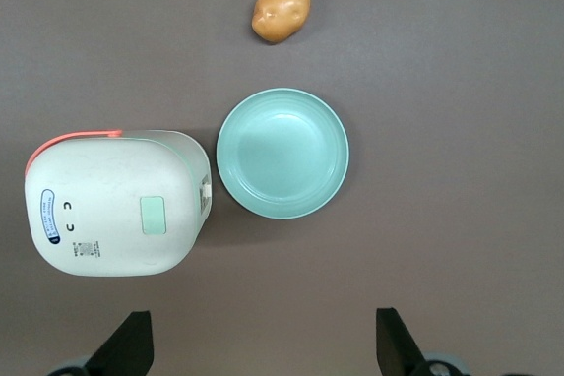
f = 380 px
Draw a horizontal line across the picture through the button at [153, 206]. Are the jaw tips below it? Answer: Yes.
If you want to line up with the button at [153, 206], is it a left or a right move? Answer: Left.
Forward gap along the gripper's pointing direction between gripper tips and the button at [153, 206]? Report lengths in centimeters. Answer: 25.9 centimeters.
